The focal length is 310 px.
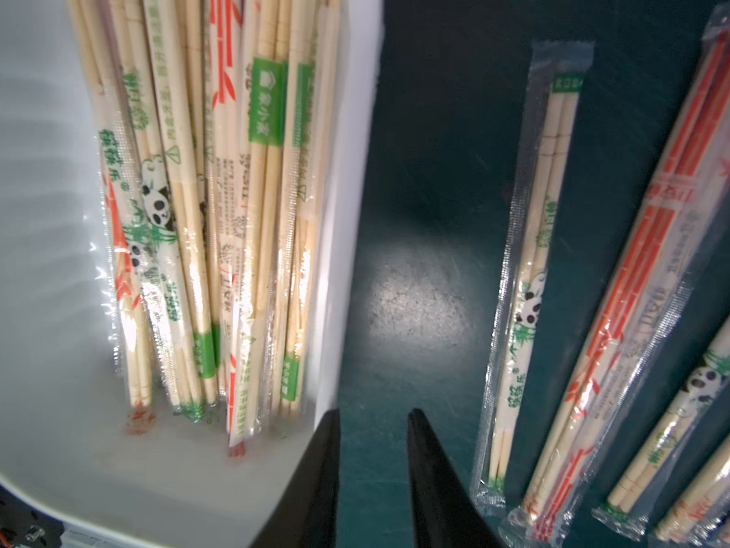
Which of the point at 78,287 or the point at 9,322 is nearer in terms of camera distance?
the point at 9,322

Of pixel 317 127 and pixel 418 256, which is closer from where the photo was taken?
pixel 317 127

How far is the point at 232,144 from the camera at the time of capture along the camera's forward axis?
0.384 feet

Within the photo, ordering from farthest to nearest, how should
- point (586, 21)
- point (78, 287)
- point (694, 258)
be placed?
point (78, 287) → point (694, 258) → point (586, 21)

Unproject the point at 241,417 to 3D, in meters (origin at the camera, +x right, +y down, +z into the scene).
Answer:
(-0.066, 0.071, 0.167)

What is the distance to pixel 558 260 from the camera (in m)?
0.134

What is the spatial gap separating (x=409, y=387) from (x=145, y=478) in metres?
0.142

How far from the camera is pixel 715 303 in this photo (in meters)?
0.132

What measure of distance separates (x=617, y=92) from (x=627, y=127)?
13 mm

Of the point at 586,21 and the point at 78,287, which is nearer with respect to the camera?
the point at 586,21

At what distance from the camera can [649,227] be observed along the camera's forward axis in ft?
0.397

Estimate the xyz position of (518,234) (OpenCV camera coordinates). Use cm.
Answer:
(6.6, -1.6, 13.2)

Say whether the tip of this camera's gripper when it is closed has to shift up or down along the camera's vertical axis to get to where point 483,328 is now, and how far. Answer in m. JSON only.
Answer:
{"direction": "up", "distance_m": 0.023}

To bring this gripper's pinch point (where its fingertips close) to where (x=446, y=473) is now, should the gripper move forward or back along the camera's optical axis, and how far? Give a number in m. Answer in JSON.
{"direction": "back", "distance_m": 0.023}

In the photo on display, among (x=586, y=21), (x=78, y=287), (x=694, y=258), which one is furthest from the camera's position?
(x=78, y=287)

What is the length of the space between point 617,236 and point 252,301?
0.527ft

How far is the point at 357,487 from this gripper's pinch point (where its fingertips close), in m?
0.133

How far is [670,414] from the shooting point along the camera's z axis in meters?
0.151

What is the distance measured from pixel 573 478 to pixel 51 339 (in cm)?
28.5

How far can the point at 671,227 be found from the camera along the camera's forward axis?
0.120 meters

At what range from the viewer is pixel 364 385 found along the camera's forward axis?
173 millimetres

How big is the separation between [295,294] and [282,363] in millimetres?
39

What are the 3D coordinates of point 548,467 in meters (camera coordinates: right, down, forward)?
(0.099, 0.097, 0.169)

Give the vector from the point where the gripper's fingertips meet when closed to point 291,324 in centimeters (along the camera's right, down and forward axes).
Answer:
(-3.7, -2.4, 5.4)

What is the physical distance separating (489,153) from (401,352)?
0.318ft

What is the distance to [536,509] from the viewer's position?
17.7 cm

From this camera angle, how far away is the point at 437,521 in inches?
2.57
